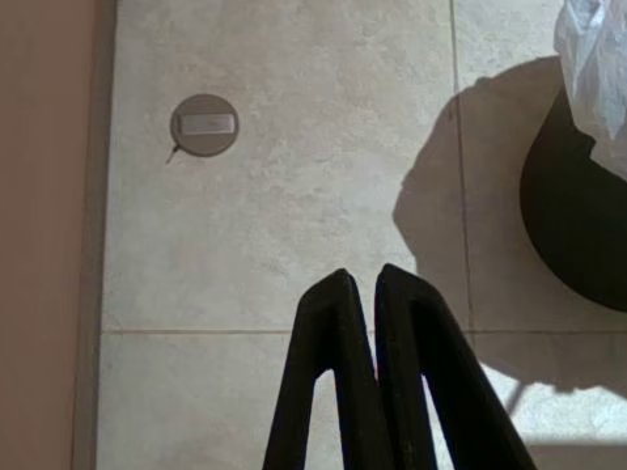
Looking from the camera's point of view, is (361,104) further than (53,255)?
Yes

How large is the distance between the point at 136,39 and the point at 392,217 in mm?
291

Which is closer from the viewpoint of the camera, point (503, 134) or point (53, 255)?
point (53, 255)

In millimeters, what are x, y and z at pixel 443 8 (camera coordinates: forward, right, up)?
(855, 124, 216)

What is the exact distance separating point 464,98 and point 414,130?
0.196 ft

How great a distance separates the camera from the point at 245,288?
2.358 ft

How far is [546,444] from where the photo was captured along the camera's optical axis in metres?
0.68

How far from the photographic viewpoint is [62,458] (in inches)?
22.37

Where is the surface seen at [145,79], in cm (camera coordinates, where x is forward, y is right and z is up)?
(79.5, -15.4, 14.0)

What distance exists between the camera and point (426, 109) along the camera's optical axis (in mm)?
806

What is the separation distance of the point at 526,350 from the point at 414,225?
14.5 cm

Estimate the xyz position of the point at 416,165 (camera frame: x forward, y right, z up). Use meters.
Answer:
(0.780, 0.092, 0.060)

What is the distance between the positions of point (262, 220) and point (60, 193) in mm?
198

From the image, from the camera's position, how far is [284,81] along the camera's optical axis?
2.646 feet

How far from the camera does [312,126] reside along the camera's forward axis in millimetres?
789

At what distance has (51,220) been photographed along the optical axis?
57.5cm

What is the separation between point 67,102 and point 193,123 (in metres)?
0.17

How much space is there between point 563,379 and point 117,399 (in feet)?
1.20

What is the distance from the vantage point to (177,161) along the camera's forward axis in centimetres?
76.4

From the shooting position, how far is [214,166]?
765mm
